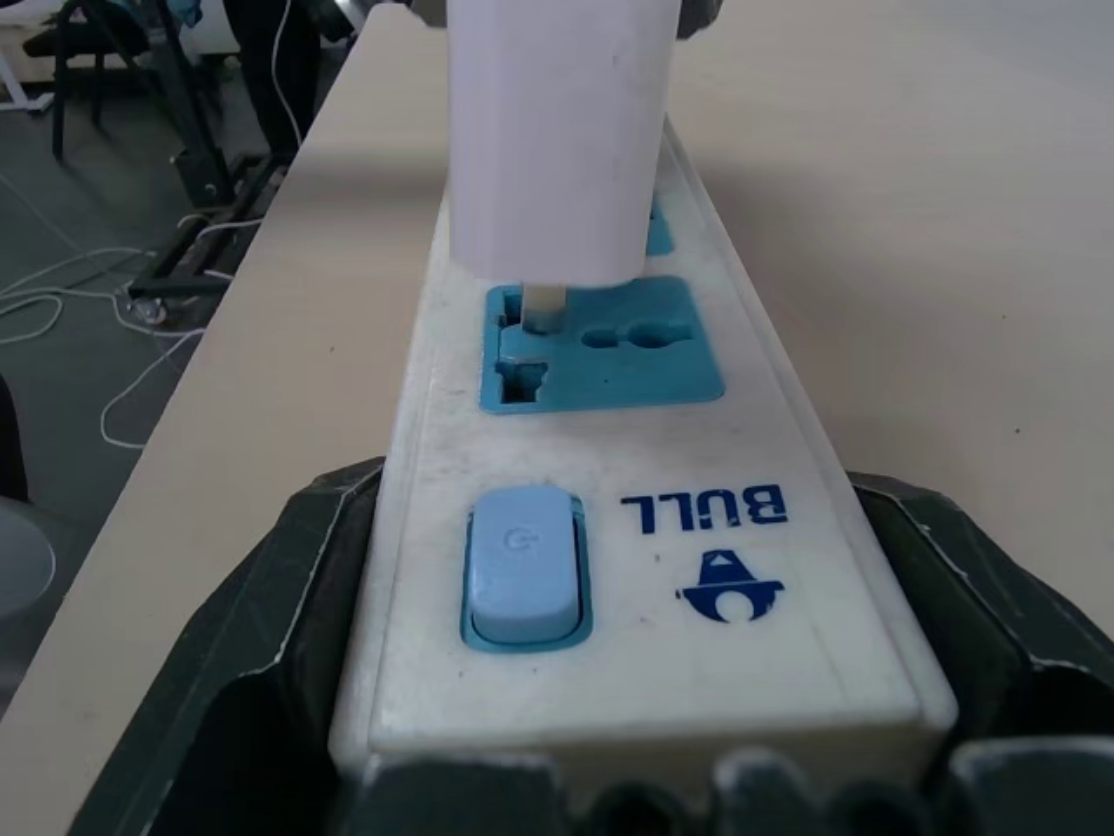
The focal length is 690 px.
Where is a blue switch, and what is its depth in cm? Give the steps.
Position in the image: (519, 584)
Edge pixels: (469, 565), (577, 565)
Size in pixels = 577 - 469 = 108 px
Actual size: about 1.1 cm
Distance = focal length * actual size / size in pixels = 690 * 1.1 / 108 = 7.0 cm
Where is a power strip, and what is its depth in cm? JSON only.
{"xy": [756, 626], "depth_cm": 6.4}
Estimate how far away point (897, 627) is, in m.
0.064
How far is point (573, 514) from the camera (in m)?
0.074
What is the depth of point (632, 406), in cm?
8.6
